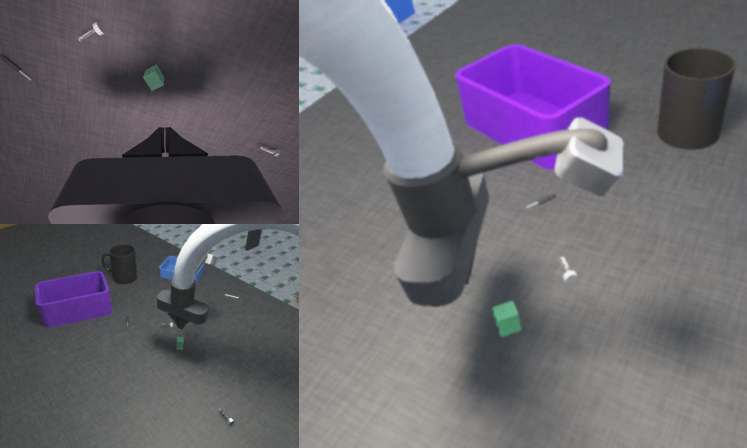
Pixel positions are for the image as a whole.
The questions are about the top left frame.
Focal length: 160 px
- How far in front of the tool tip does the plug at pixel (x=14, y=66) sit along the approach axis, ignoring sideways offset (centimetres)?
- Around 9.4 centimetres.
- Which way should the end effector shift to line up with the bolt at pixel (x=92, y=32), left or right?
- Left.
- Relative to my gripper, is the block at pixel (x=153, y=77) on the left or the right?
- Left.
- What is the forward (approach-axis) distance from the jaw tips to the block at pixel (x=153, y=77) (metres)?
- Around 0.067 metres.
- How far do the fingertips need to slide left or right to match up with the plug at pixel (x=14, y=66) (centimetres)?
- Left 20.2 centimetres.
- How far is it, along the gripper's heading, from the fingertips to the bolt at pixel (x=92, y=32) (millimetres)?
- Around 88 millimetres.
